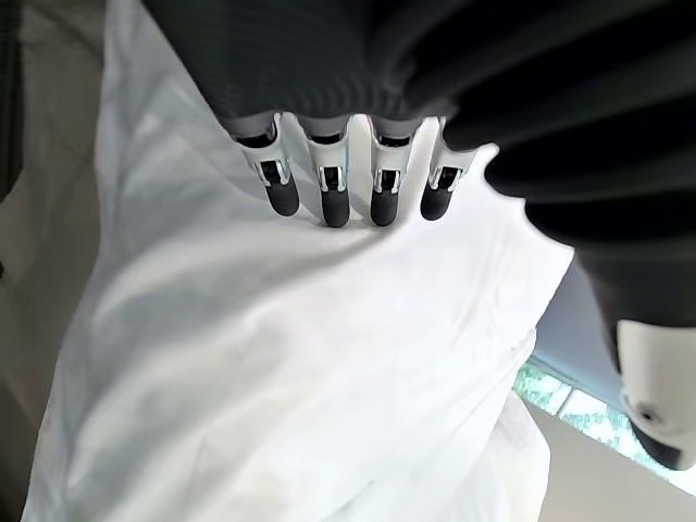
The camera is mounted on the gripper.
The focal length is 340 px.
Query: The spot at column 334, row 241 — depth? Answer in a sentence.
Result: Relative to the camera, the spot at column 334, row 241 sits at a depth of 176 millimetres.
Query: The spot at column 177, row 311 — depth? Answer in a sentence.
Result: Relative to the camera, the spot at column 177, row 311 sits at a depth of 160 millimetres.
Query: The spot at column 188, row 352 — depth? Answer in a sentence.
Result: Relative to the camera, the spot at column 188, row 352 sits at a depth of 163 millimetres.
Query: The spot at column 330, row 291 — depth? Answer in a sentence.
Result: Relative to the camera, the spot at column 330, row 291 sits at a depth of 182 millimetres.
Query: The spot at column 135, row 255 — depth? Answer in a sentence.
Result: Relative to the camera, the spot at column 135, row 255 sits at a depth of 160 millimetres.
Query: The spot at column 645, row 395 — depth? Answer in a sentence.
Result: Relative to the camera, the spot at column 645, row 395 sits at a depth of 78 millimetres.
